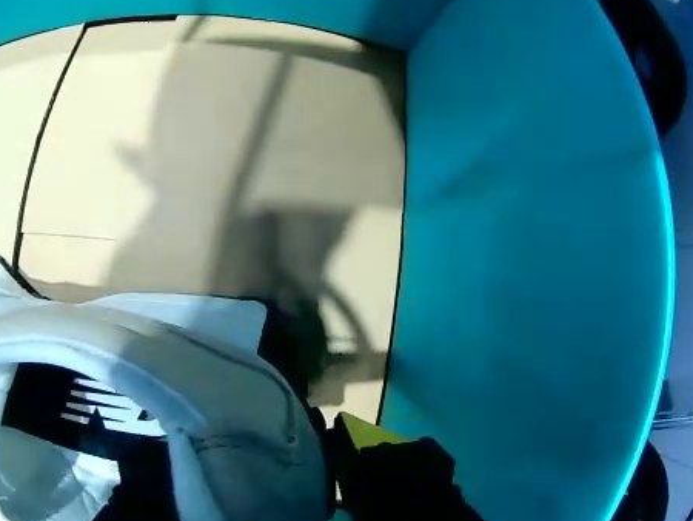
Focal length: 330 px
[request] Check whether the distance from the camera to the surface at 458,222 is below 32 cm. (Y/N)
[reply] Y
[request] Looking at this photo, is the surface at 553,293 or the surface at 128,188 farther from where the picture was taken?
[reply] The surface at 128,188
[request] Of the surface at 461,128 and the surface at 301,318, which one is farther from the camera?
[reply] The surface at 301,318
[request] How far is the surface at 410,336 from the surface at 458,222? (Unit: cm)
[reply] 6.0 cm
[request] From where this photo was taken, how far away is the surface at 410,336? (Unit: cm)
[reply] 15.5 cm
